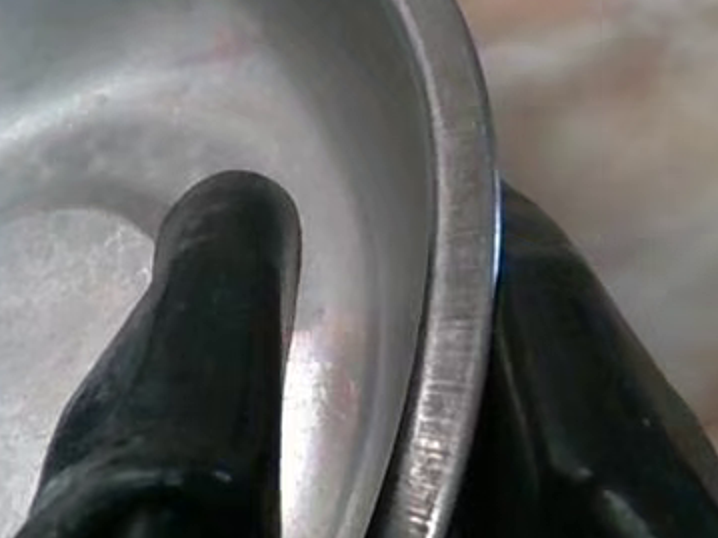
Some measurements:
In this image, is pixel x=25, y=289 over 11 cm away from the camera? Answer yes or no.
Yes.

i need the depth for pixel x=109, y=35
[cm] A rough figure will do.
16 cm.

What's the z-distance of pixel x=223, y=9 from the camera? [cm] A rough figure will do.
15 cm.

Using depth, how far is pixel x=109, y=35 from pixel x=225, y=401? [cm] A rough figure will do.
12 cm.

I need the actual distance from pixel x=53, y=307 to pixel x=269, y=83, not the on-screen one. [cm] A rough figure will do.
6 cm.

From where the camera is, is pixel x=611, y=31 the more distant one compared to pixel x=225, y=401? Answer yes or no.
Yes.

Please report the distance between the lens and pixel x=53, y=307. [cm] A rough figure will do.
15 cm.

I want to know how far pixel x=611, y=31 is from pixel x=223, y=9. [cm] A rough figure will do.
7 cm.

